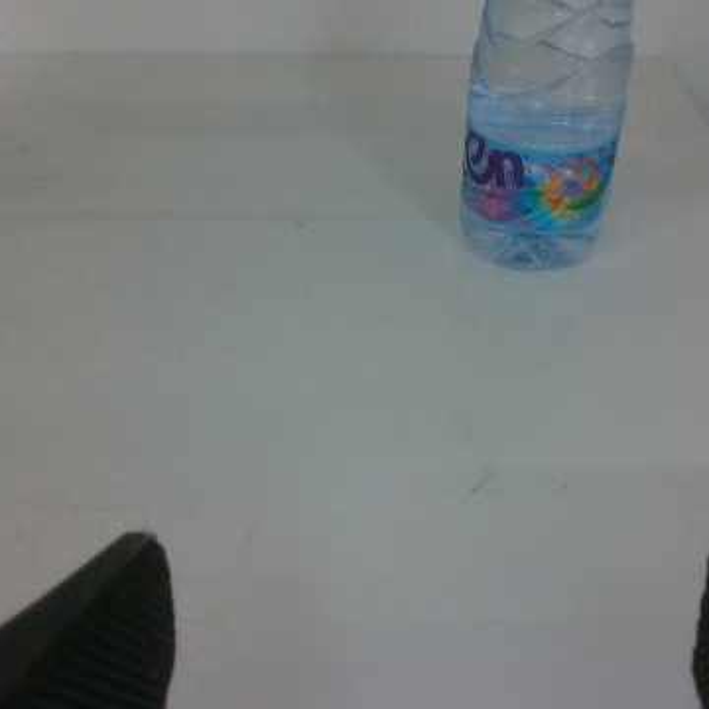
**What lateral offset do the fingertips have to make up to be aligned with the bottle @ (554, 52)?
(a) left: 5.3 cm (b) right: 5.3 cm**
b

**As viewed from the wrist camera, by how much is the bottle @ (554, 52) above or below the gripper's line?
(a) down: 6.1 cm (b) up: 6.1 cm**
b

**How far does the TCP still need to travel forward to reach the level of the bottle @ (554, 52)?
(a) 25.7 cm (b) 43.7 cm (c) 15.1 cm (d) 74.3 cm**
a

